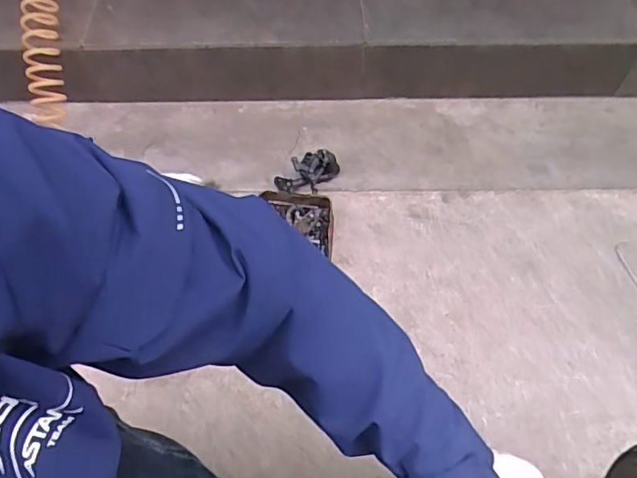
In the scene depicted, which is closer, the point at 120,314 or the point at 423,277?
the point at 120,314

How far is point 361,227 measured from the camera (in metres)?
1.017

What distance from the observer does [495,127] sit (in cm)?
112.9

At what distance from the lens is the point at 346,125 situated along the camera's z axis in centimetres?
117.8

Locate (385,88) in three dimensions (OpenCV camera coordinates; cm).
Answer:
(15.0, -33.6, 117.0)

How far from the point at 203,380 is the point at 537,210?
0.709 meters

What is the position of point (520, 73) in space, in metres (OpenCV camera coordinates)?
(0.431, -0.355, 1.130)

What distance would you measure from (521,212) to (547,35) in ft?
1.243

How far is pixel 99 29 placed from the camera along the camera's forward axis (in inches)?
44.54

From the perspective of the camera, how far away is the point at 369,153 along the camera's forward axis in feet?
3.707

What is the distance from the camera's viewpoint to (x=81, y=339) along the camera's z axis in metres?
0.255

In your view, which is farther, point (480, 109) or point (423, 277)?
point (480, 109)

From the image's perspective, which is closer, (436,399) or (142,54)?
(436,399)

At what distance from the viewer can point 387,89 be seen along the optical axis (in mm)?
1174

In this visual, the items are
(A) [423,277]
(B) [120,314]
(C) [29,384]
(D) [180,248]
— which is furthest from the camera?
(A) [423,277]

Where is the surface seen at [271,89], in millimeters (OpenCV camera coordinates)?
(-109, -347, 1205)

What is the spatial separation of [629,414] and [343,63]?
2.738 feet

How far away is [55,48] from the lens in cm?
110.0

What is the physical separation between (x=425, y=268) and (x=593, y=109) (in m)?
0.539

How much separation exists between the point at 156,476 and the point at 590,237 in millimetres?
898

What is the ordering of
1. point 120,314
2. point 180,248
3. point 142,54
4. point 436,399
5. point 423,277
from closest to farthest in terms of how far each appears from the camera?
point 120,314, point 180,248, point 436,399, point 423,277, point 142,54

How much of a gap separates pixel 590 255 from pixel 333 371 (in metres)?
0.768

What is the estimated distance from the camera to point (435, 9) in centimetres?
111.0
